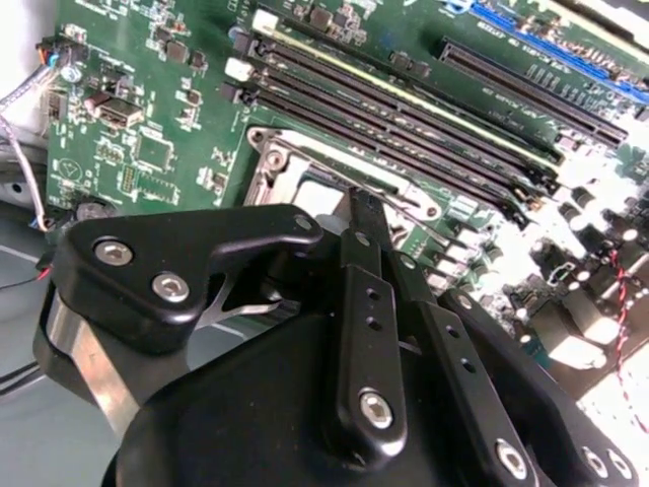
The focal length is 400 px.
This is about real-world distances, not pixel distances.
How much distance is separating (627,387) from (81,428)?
0.851 ft

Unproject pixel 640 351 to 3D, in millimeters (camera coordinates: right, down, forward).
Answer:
(156, 54, 195)

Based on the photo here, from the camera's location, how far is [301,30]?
0.527 ft

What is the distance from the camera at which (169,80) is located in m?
0.180

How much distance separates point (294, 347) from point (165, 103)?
153 mm

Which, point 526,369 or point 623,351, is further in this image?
point 623,351

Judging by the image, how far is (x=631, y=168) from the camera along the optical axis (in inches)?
7.35

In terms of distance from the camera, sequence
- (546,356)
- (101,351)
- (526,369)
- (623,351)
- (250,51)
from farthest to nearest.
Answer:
(546,356) > (623,351) > (250,51) > (526,369) > (101,351)

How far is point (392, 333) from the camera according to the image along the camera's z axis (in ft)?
0.279

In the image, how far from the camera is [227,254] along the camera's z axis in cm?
9.2

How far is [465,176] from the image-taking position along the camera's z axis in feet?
0.637

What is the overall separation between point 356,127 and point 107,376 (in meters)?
0.148

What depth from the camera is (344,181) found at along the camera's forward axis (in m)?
0.195

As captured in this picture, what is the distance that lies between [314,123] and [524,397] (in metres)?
0.134

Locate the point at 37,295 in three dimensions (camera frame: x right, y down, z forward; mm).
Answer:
(-155, 29, 215)

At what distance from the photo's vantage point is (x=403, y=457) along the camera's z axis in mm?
66

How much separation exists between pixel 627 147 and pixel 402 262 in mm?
136

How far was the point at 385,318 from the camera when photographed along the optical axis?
89 millimetres

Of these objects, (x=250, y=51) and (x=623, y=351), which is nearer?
(x=250, y=51)

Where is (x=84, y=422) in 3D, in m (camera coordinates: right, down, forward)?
(-0.106, 0.080, 0.176)

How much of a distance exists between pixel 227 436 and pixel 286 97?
153 mm

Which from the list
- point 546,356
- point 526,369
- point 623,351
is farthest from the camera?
point 546,356

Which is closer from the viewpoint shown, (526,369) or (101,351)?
(101,351)
